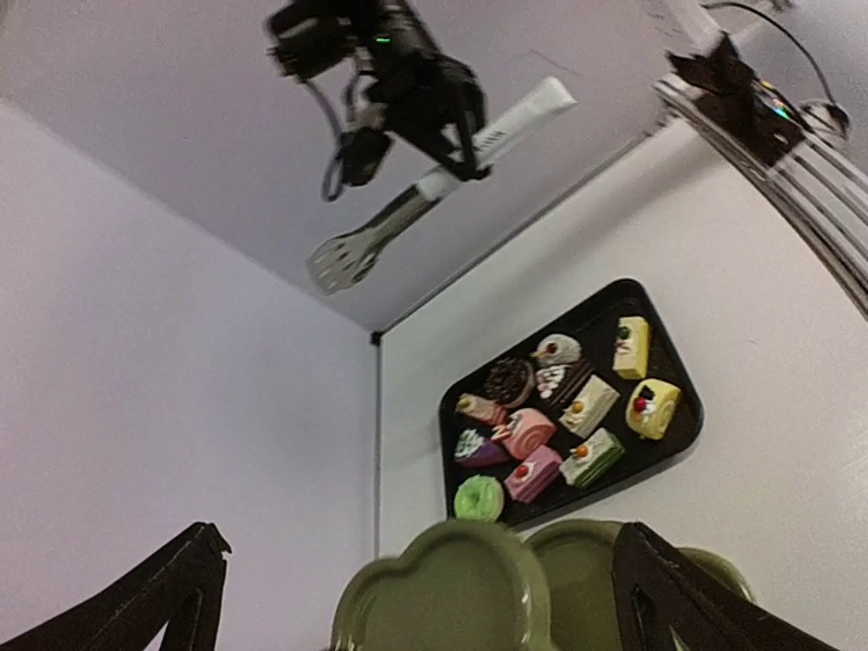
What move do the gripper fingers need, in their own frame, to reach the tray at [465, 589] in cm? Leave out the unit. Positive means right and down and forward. (2.5, 15.1, 8.2)
